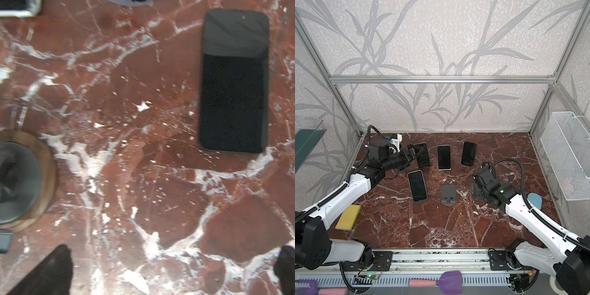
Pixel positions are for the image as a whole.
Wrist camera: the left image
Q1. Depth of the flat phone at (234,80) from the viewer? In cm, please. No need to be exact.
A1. 25 cm.

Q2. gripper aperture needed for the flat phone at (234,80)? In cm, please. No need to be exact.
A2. 7 cm.

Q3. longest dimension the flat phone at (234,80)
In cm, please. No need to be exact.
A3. 15 cm.

